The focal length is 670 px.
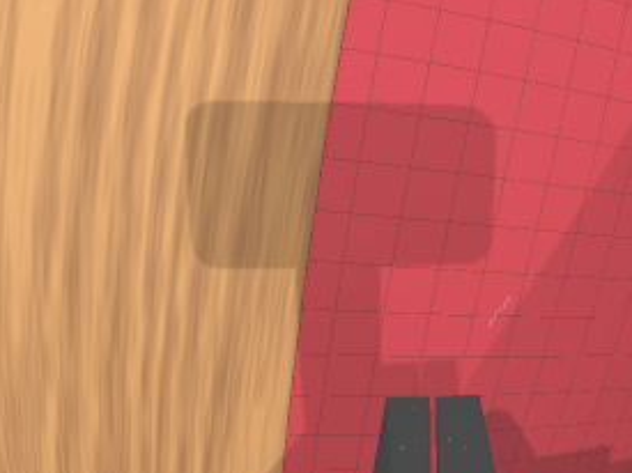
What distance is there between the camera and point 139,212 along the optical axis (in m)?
0.14

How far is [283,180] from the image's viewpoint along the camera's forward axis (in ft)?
0.46

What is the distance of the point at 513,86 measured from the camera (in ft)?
0.46

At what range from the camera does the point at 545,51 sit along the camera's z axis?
0.450ft

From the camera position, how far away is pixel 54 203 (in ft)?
0.43
